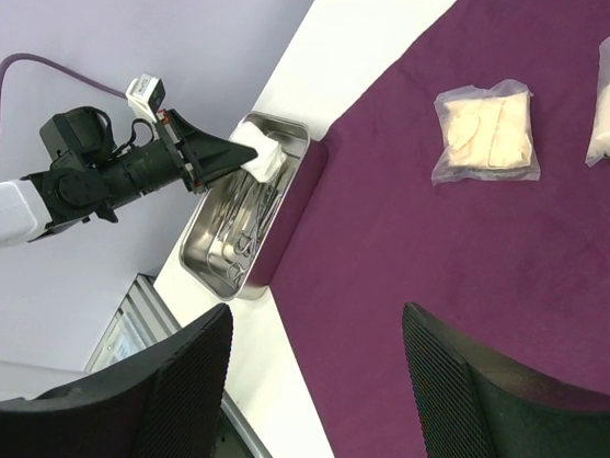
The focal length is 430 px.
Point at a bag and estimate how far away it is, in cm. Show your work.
Location: (484, 122)
Edges: (482, 89), (486, 180)
Apparent size = √((486 - 482)² + (180 - 89)²) = 91 px
True size ≈ 8.7 cm
Depth = focal length · true size / apparent size = 430 · 8.7 / 91 = 41.1 cm
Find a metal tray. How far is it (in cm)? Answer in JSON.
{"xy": [243, 222], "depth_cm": 60.3}
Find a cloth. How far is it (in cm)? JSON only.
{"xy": [552, 270], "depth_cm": 34.8}
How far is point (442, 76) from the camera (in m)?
0.457
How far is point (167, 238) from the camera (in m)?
0.743
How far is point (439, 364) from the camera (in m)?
0.108
